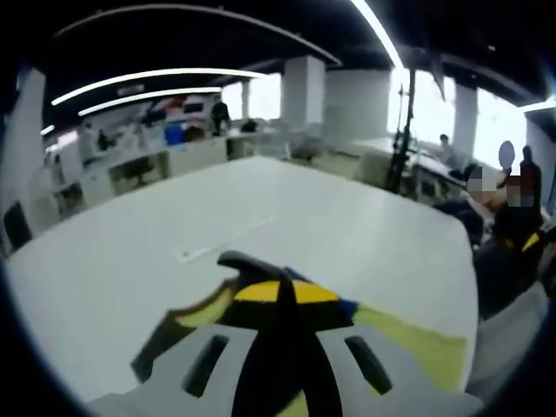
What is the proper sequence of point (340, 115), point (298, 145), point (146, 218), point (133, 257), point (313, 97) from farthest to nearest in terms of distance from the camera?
1. point (340, 115)
2. point (313, 97)
3. point (298, 145)
4. point (146, 218)
5. point (133, 257)

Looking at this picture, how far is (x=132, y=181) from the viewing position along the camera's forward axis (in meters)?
2.204

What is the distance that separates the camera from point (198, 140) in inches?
80.67

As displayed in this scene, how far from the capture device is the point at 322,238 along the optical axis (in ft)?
1.371

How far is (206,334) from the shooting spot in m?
0.052

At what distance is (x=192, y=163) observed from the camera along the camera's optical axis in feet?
6.560

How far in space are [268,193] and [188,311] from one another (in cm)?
46.9

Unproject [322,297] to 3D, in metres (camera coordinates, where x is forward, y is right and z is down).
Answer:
(0.087, 0.020, 0.049)

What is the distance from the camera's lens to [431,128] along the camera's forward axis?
289.6 centimetres

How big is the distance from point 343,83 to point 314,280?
527.2 cm

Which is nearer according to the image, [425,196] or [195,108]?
[425,196]

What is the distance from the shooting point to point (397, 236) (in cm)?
41.4

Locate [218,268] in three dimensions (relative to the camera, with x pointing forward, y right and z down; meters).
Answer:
(0.321, -0.124, 0.123)

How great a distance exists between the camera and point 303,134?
11.020 ft

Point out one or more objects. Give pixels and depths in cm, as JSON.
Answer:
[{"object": "pale strip", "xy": [221, 241], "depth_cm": 39.5}]

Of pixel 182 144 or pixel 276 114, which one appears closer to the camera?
pixel 182 144

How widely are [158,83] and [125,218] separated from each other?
6141 millimetres

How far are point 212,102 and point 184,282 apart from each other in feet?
21.579
